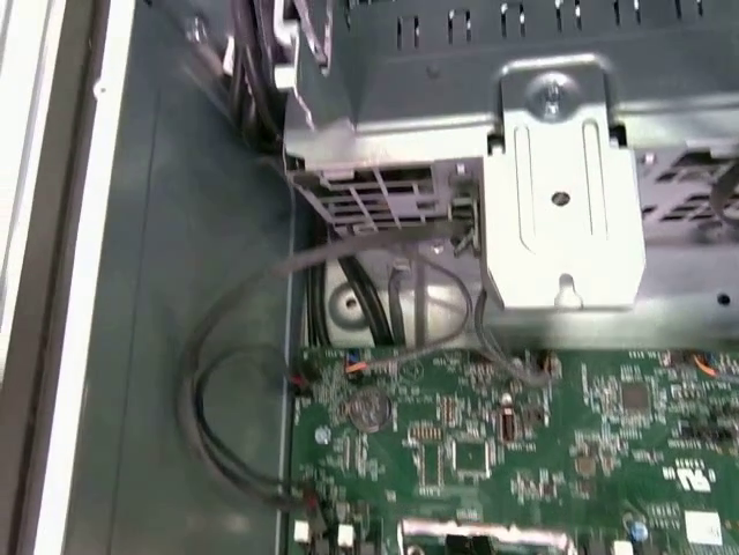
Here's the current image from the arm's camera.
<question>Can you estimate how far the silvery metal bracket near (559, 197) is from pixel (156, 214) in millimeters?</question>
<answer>110mm</answer>
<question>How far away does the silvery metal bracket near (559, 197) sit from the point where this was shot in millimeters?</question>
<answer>129mm</answer>
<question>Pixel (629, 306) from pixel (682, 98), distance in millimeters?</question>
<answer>62mm</answer>
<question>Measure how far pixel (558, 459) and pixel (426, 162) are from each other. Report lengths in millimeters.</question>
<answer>117mm</answer>
